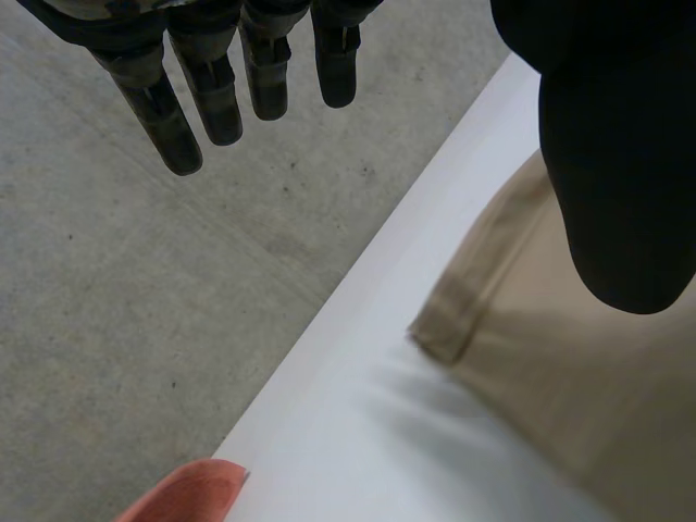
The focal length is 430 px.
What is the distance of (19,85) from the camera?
0.527 metres

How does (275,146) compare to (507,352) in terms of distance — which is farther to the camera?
(275,146)

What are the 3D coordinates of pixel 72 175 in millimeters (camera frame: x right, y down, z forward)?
(-353, -114, 540)

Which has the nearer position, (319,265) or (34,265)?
(34,265)

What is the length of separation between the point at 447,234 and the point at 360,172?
0.296 m

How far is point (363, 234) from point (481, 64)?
405mm

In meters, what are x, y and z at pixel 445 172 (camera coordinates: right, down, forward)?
(0.134, -0.129, 0.596)

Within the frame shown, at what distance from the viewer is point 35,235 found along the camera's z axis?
0.521 m

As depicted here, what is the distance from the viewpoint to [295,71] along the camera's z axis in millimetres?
656

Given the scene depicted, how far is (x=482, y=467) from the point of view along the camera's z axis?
0.647 feet

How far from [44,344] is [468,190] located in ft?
1.753

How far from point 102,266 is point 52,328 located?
9.3 centimetres

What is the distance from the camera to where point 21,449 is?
1.643ft

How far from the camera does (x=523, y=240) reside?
29.7cm

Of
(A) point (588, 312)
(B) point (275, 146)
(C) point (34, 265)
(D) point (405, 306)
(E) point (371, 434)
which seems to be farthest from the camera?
(B) point (275, 146)

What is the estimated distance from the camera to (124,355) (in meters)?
0.546

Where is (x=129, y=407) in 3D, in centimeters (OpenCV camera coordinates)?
(-28.1, 18.3, 54.4)

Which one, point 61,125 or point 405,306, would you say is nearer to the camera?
point 405,306

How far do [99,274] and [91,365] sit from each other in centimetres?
11.5

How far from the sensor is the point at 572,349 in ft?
0.653

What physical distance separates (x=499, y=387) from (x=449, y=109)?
639mm

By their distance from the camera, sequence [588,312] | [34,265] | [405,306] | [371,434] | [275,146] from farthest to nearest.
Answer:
[275,146]
[34,265]
[405,306]
[371,434]
[588,312]

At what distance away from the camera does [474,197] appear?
43.1cm
